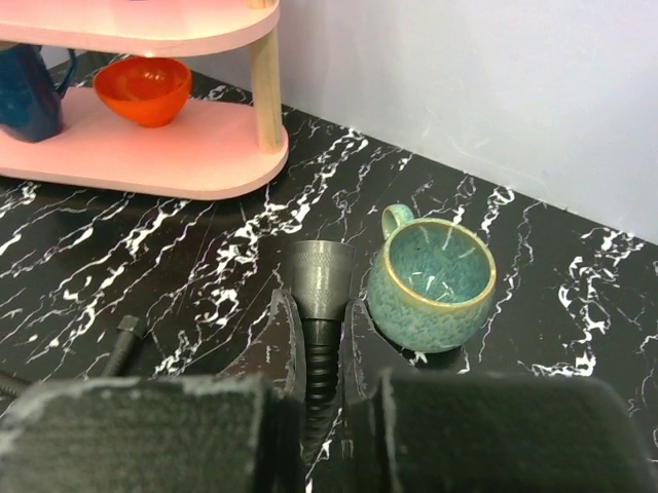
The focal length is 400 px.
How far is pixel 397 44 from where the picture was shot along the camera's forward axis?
469 mm

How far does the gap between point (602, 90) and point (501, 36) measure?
4.51 inches

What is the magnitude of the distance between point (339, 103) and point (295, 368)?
53.3 cm

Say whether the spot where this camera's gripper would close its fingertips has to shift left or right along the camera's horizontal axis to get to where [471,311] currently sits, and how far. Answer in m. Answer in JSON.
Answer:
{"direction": "right", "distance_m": 0.107}

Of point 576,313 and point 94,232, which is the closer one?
point 576,313

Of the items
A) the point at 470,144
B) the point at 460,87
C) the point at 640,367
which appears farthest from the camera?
the point at 470,144

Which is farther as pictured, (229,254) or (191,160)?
(191,160)

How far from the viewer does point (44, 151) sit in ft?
1.563

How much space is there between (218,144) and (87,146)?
15.7cm

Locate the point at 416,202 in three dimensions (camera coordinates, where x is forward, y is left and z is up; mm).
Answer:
(492, -102, 59)

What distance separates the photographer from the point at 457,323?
311mm

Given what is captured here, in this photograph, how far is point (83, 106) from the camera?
537 millimetres

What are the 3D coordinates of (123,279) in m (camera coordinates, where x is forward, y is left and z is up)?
(0.402, 0.210, -0.029)

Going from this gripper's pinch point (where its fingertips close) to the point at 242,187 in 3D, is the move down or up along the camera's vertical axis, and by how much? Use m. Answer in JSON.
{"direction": "up", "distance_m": 0.092}

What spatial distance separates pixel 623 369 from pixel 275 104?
437mm

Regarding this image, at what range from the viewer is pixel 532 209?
497 mm

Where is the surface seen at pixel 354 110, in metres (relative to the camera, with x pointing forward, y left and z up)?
(0.560, -0.029, 0.196)

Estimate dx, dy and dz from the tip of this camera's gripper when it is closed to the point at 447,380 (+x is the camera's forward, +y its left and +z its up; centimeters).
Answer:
(-11.4, -1.2, 0.8)

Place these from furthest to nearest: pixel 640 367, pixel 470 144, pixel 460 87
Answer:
pixel 470 144 > pixel 460 87 > pixel 640 367

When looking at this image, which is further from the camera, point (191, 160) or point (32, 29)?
point (191, 160)

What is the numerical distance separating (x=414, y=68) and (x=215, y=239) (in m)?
0.308

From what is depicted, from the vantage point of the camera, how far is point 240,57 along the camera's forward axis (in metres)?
0.605

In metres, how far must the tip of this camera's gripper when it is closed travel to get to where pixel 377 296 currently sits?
0.192

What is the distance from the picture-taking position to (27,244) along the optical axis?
0.424 meters

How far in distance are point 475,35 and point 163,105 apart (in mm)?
357

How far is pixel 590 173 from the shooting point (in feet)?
1.489

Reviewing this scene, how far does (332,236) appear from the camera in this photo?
45.1 cm
